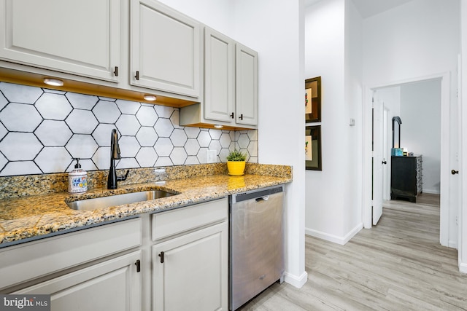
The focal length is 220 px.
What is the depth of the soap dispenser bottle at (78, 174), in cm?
130.6
